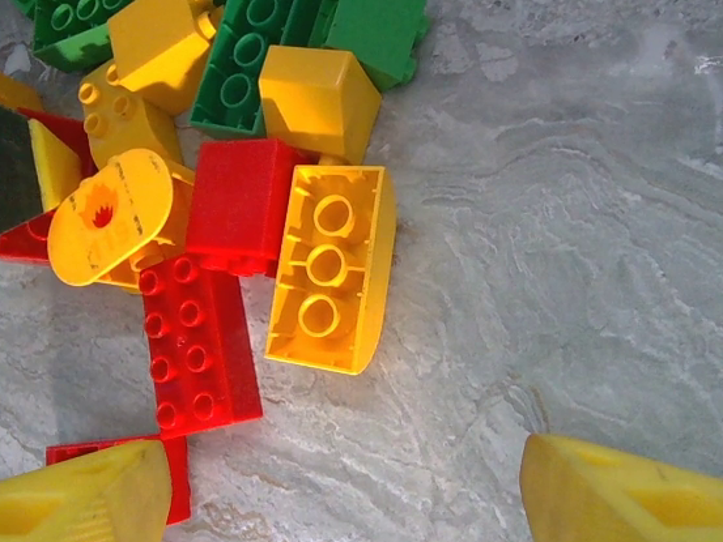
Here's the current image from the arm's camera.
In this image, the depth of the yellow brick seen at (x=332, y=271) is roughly 16.4 cm.
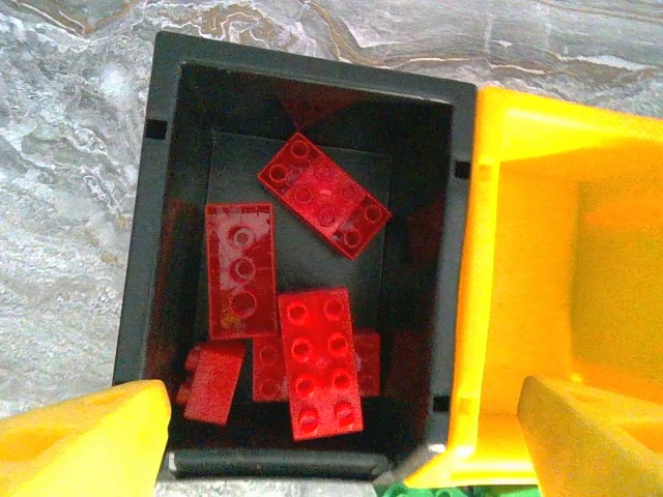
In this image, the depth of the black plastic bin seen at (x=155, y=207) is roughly 13.8 cm.
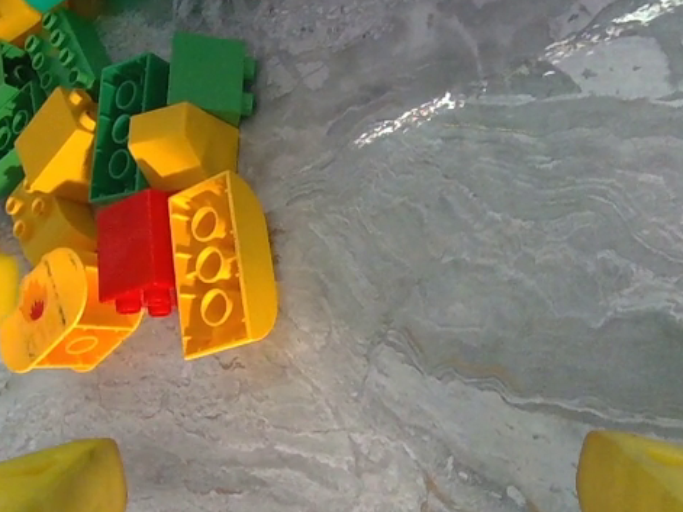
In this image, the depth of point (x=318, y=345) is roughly 20.5 cm.
